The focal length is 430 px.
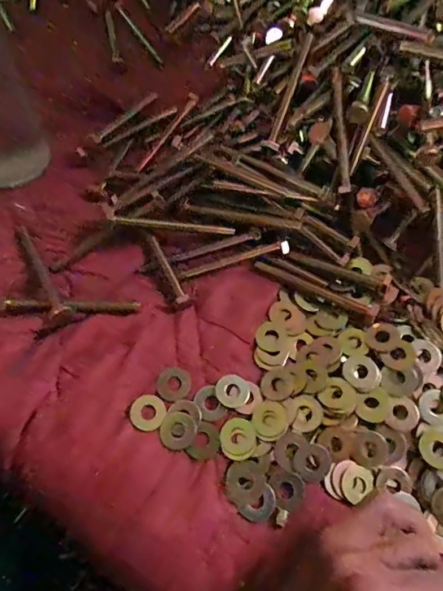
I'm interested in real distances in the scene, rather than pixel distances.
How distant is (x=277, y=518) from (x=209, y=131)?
332mm

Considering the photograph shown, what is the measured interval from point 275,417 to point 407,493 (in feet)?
0.325

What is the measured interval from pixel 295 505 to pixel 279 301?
148mm

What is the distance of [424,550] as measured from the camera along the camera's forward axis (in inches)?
9.01

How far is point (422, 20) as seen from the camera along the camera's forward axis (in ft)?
1.158

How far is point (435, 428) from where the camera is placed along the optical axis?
0.292 meters

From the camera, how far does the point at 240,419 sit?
0.296 metres

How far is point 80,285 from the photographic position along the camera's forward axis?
326 mm

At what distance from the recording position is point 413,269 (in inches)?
13.96

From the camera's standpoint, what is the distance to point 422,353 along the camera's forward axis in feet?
1.011

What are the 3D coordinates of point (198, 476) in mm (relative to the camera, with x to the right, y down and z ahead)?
(-15, 120, 283)

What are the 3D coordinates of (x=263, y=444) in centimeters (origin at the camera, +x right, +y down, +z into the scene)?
(2.9, 10.1, 29.0)

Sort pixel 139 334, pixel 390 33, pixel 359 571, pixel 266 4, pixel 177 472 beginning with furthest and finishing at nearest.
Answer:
pixel 266 4 > pixel 390 33 > pixel 139 334 > pixel 177 472 > pixel 359 571

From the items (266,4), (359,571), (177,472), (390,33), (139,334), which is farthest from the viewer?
(266,4)

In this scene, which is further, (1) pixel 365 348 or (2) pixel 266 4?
(2) pixel 266 4

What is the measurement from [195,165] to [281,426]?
217 millimetres

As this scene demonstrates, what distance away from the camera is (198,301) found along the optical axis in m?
0.334

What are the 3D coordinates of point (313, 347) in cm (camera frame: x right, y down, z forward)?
(7.0, 4.0, 32.2)

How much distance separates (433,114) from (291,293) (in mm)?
168

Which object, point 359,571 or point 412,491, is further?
point 412,491

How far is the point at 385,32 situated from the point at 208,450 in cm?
36.1

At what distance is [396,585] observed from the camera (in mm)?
208

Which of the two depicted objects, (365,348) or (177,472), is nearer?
(177,472)
